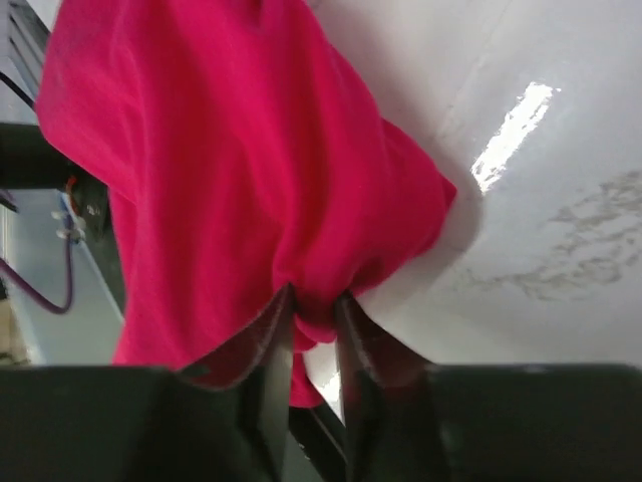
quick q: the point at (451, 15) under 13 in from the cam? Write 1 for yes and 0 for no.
1
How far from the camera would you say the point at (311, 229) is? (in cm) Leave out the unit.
13.2
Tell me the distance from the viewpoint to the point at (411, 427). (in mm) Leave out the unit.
36
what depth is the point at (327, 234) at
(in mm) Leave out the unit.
127
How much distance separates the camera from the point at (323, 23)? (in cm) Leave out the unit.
16.6
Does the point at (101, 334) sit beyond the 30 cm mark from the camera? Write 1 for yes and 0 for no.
1
